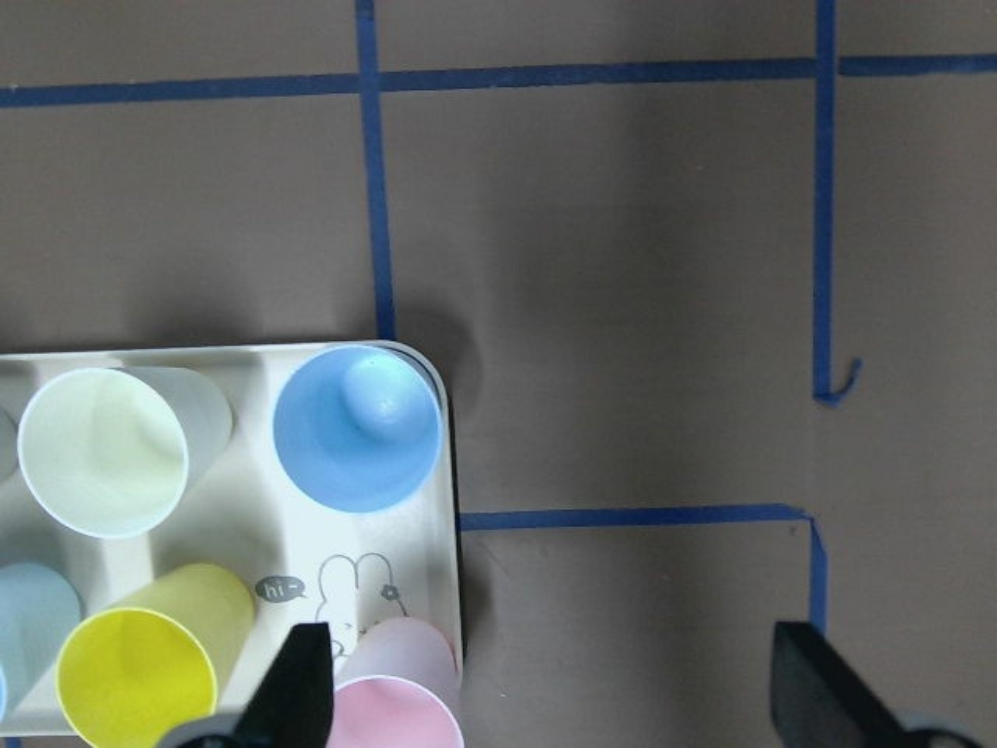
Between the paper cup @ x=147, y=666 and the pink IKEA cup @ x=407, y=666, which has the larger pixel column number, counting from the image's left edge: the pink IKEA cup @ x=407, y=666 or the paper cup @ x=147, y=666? the pink IKEA cup
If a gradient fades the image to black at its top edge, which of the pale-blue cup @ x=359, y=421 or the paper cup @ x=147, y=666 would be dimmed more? the pale-blue cup
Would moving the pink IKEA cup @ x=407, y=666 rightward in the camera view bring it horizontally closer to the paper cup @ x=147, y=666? no
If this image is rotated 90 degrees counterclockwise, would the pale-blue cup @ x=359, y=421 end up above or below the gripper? below
